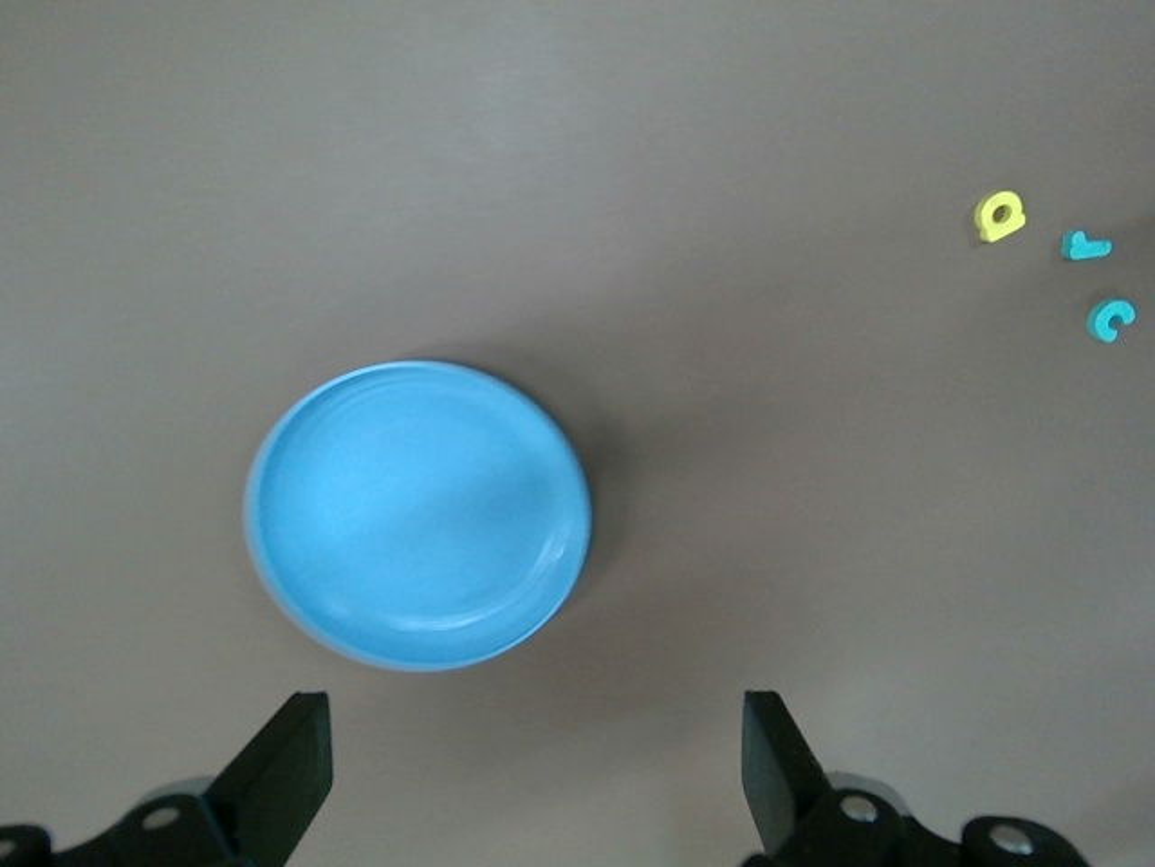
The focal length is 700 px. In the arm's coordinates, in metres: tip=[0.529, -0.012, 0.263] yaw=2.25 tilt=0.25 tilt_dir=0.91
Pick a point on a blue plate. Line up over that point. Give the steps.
Blue plate: at (419, 497)
Spot straight below the gripper: (538, 407)
Gap right in the picture: about -0.074 m
Gap up in the picture: about -0.058 m
Picture right, in the arm's axes = (cos(yaw), sin(yaw)) = (cos(2.25), sin(2.25)) = (-0.628, 0.778)
Picture up, in the arm's axes = (-sin(yaw), cos(yaw)) = (-0.778, -0.628)
Move = gap right * picture right + gap up * picture up = -0.074 * (-0.628, 0.778) + (-0.058) * (-0.778, -0.628) = (0.092, -0.021) m
Goal = tip + move = (0.529, -0.012) + (0.092, -0.021) = (0.621, -0.033) m
Length of the move = sqrt(0.092^2 + (-0.021)^2) = 0.094 m
Lined up already (within 0.02 m)? 0.094 >= 0.02, so no
